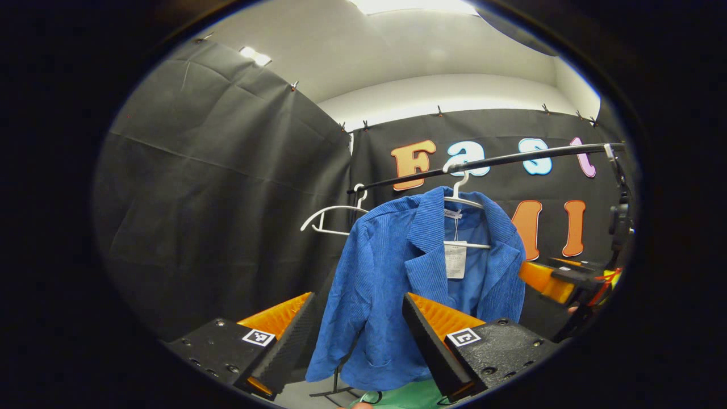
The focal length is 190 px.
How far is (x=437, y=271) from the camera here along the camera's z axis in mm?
287

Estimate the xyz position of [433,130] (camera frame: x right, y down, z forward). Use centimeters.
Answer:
(43.2, -52.8, 97.3)

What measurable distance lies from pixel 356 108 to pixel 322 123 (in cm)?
141.7

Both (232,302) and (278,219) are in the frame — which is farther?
(278,219)

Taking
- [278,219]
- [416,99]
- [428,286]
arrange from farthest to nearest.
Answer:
[416,99] → [278,219] → [428,286]

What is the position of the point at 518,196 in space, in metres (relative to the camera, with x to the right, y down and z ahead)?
(0.712, -0.053, 0.607)

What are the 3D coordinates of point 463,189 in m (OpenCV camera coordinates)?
(0.488, -0.093, 0.787)

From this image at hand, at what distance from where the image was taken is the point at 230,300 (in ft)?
1.399

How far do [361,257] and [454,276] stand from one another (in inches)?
8.47

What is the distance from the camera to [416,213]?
1.120 ft

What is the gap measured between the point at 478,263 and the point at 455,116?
3.402 ft

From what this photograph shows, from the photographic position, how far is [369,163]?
119.5cm

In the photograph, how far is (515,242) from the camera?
26.2 centimetres

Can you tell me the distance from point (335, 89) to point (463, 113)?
217.3cm

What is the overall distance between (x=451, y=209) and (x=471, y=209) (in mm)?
49

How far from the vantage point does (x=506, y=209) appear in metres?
0.631

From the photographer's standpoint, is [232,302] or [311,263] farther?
[311,263]

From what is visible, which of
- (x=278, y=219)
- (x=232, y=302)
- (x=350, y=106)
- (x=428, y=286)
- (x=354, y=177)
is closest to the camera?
(x=428, y=286)

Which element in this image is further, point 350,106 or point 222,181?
point 350,106

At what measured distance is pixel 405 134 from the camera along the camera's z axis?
1.080 meters

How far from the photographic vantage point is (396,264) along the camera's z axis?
33.4cm

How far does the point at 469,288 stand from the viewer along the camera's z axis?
0.308 metres

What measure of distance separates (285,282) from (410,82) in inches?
103.29
